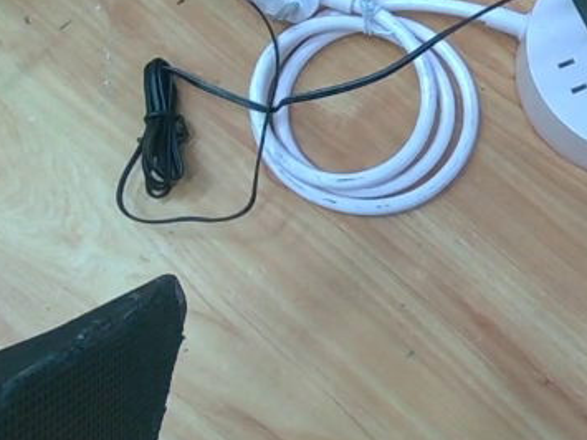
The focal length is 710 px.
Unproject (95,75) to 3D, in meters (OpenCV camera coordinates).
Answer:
(-0.090, -0.068, 0.351)

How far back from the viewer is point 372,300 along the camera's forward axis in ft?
1.009

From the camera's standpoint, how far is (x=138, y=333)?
133 millimetres

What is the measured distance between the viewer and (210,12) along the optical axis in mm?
352

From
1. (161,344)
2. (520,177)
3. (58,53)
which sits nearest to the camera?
(161,344)

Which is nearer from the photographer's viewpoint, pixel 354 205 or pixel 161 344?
pixel 161 344

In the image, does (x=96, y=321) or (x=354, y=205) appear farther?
(x=354, y=205)

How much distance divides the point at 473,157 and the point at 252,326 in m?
0.123

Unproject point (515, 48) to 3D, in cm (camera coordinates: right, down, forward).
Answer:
(10.6, -8.2, 32.6)

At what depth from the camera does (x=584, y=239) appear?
30.0 centimetres

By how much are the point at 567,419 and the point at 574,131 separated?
12.1cm

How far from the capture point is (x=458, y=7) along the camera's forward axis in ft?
1.048

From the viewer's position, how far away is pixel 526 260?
30.2 centimetres

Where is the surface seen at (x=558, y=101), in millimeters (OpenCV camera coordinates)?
(112, -50, 288)

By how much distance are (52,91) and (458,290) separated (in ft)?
0.683

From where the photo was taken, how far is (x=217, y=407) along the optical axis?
30.6 cm

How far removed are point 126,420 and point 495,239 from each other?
214mm

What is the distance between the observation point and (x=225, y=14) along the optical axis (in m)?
0.350

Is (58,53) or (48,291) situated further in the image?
(58,53)

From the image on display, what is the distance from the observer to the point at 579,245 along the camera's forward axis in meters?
0.300

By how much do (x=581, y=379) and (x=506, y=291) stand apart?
0.158ft

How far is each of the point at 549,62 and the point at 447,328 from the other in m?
0.123

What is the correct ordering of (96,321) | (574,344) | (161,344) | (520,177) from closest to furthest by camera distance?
(96,321) < (161,344) < (574,344) < (520,177)
